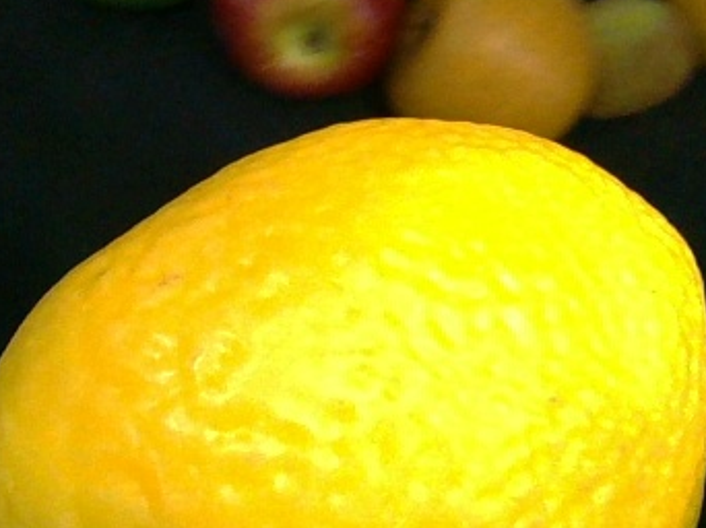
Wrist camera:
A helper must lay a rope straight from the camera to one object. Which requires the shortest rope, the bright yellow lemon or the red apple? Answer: the bright yellow lemon
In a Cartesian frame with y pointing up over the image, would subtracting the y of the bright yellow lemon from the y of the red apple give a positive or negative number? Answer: positive
